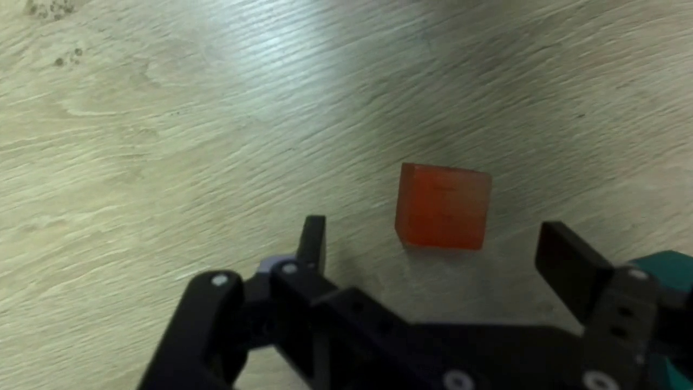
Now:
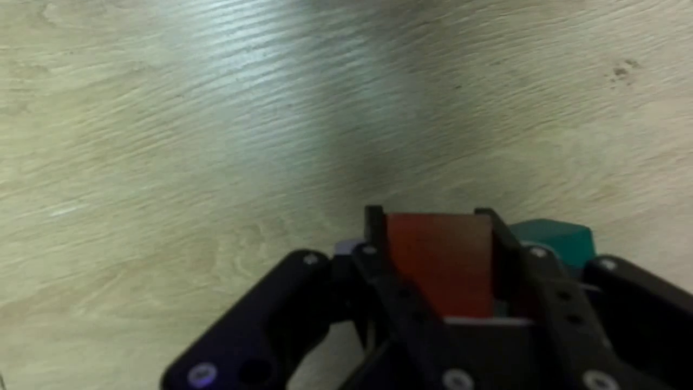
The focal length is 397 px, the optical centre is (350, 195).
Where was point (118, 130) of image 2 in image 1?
[232, 189]
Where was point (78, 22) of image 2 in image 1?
[181, 79]
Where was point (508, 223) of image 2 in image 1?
[636, 257]
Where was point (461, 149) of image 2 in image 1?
[585, 182]
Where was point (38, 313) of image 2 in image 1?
hidden
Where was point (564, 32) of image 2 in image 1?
out of view
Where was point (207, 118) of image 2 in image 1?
[320, 171]
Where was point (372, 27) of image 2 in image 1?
[487, 56]
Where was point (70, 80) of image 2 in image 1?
[180, 142]
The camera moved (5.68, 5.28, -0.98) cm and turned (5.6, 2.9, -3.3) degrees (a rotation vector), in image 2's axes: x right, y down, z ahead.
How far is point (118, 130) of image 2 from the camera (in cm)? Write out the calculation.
In image 1: (232, 189)
Lens distortion: small
Corrected for the turn = (232, 189) rotated by (-5.6, -2.9, 3.3) degrees = (209, 221)
Disparity in x = 209 - 118 = 91 px
Pixels from centre = 209 - 350 = -141 px
Depth = (focal length * move right - pixels from centre * move ahead) / disparity = (397 * 5.68 - (-141) * (-0.98)) / 91 = (2254.96 - 138.18) / 91 = 2116.78 / 91 = 23.3 cm
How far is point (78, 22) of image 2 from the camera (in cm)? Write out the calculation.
In image 1: (181, 79)
Lens distortion: small
Corrected for the turn = (181, 79) rotated by (-5.6, -2.9, 3.3) degrees = (167, 108)
Disparity in x = 167 - 78 = 89 px
Pixels from centre = 167 - 350 = -183 px
Depth = (focal length * move right - pixels from centre * move ahead) / disparity = (397 * 5.68 - (-183) * (-0.98)) / 89 = (2254.96 - 179.34) / 89 = 2075.62 / 89 = 23.3 cm
